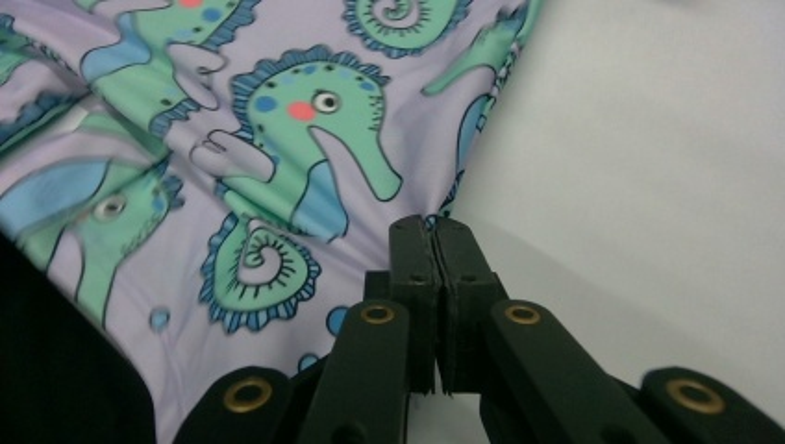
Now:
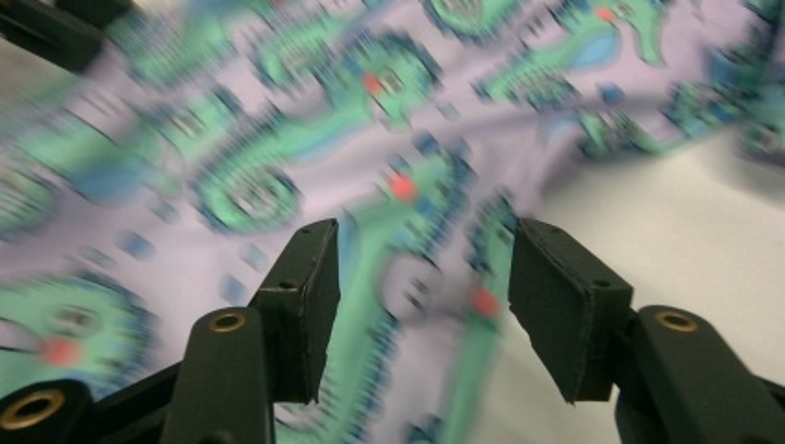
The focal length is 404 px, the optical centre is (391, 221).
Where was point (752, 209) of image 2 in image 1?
[636, 23]
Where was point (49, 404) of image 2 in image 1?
on the gripper
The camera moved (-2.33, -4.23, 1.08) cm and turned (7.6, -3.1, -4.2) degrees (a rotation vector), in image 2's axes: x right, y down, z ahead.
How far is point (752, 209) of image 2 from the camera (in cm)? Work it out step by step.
In image 1: (636, 23)
Lens distortion: small
Without the rotation = (636, 23) rotated by (-7.6, 3.1, 4.2) degrees = (665, 99)
Parallax in y = 99 - 209 = -110 px
Pixels from centre = 99 - 221 = -122 px
Depth = (focal length · move down - pixels from centre · move ahead) / parallax = (404 · (-4.23) - (-122) · 1.08) / (-110) = (-1708.92 - (-131.76)) / (-110) = -1577.16 / (-110) = 14.3 cm
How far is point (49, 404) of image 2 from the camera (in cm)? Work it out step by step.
In image 1: it moves with the camera, so can't triangulate
Depth by eye ≈ 5.5 cm
